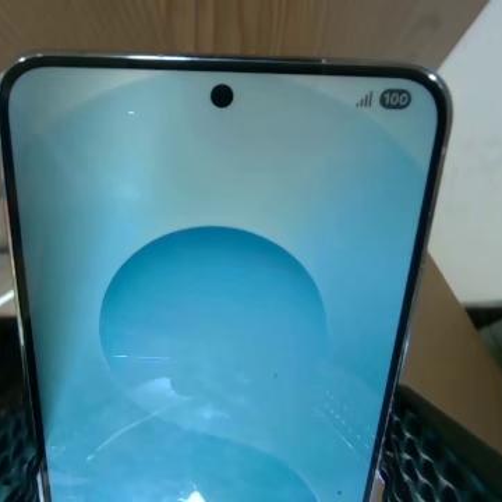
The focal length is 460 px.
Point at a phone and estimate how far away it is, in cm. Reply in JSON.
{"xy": [222, 179], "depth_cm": 7.6}
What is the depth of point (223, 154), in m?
0.074
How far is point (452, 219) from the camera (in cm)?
81.0
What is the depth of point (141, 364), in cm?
8.7
